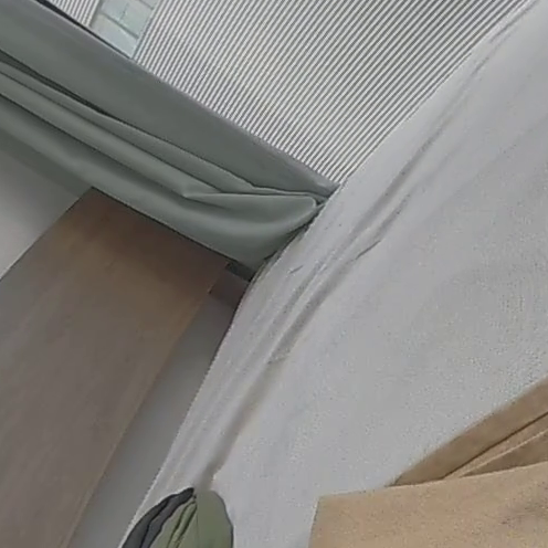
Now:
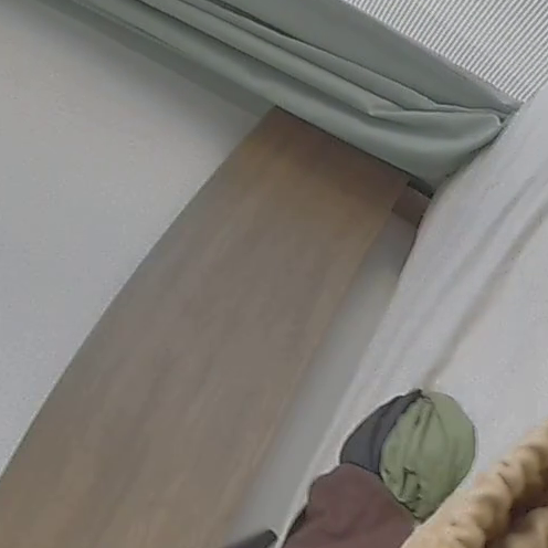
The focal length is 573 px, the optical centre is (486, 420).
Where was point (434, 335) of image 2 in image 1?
[218, 428]
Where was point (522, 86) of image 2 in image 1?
[340, 168]
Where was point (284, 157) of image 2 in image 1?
[97, 240]
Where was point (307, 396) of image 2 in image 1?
[113, 493]
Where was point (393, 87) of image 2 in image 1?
[210, 169]
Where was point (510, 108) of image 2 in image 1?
[327, 191]
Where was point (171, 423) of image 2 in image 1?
out of view
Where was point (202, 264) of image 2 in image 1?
[4, 352]
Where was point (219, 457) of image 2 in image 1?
out of view
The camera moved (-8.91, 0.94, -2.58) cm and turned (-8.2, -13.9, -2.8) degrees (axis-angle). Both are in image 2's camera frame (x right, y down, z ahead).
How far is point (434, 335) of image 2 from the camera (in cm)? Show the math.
Match in image 1: (218, 428)
Lens distortion: too large to triangulate
Estimated depth ≈ 75.3 cm
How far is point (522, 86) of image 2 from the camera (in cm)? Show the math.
Match in image 1: (340, 168)
Lens distortion: too large to triangulate
Estimated depth ≈ 119.8 cm
